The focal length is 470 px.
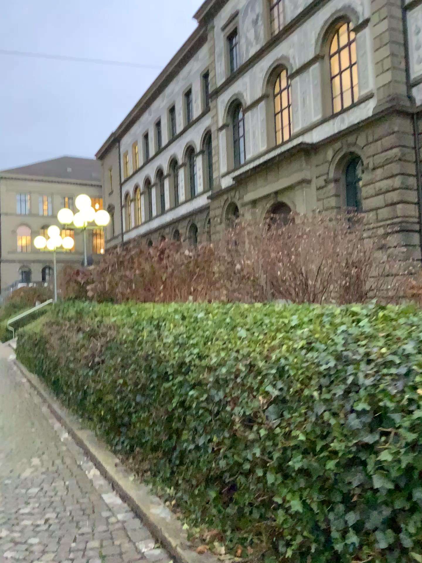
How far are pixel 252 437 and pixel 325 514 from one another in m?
0.54

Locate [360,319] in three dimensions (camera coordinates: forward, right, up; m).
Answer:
(2.45, 0.79, -0.23)

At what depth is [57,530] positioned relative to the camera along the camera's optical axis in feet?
9.97

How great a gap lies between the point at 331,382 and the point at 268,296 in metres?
1.37

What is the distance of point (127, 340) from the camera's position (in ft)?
14.6

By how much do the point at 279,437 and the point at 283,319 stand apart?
0.88 m

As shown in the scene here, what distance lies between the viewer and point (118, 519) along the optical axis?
10.5 ft

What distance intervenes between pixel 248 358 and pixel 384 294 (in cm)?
85

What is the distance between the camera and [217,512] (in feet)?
9.00

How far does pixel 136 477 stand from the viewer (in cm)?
386

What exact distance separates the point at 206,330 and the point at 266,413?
1125 mm

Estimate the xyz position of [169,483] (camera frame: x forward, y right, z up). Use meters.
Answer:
(3.36, -0.29, -1.50)

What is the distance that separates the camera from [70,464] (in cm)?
443

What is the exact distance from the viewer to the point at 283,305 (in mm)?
3225

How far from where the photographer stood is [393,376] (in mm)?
1872

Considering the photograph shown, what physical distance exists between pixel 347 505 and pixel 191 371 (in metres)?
1.56

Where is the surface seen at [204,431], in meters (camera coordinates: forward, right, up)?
(3.00, -0.04, -1.00)

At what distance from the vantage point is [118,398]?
4.52m
